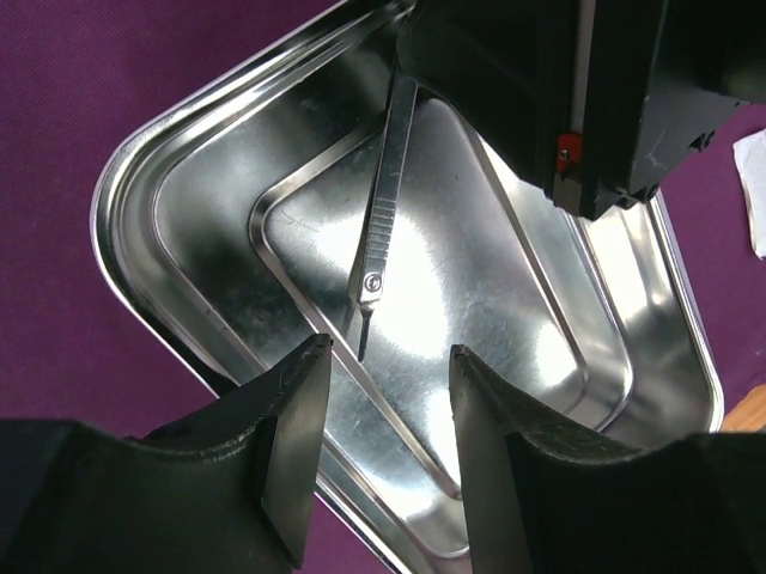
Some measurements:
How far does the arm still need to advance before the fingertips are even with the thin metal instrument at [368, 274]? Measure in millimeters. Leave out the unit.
24
